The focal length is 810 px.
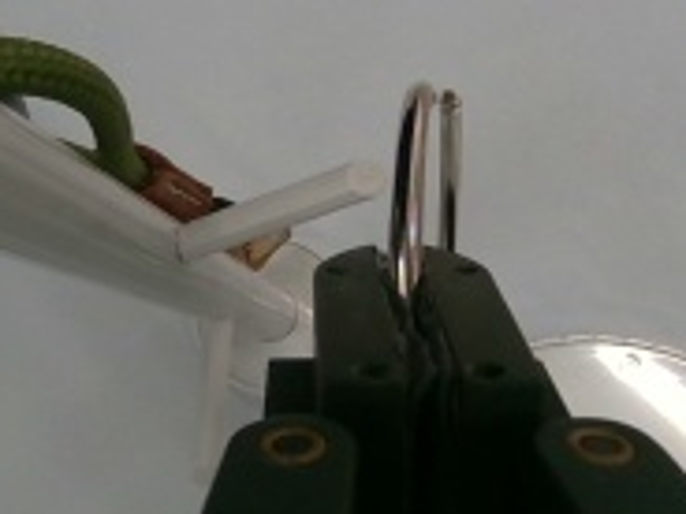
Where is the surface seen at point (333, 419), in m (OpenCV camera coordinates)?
(-0.001, 0.016, 0.080)

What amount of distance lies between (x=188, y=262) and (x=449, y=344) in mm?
97

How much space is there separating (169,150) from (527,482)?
26.7 cm

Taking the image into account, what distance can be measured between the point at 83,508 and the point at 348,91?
18.9 centimetres

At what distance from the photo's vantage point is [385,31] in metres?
0.316

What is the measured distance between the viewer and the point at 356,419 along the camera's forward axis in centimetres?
8.0

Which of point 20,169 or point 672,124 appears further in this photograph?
point 672,124

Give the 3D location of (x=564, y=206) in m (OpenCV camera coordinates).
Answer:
(0.080, -0.018, 0.294)

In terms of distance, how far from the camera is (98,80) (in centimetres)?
12.5

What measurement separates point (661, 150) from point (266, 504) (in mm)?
264

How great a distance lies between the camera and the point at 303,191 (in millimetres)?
145

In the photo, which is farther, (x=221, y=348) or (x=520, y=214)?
(x=520, y=214)

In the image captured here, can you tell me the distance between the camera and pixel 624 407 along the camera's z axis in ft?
0.887

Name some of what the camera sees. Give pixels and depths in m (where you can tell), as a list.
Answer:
- short white peg [274,210]: 0.149 m
- metal key ring [426,173]

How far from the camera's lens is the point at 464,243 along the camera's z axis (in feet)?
0.978

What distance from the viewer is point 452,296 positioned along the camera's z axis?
0.101 m

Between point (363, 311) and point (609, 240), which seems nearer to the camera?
point (363, 311)

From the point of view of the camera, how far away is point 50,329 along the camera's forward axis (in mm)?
317
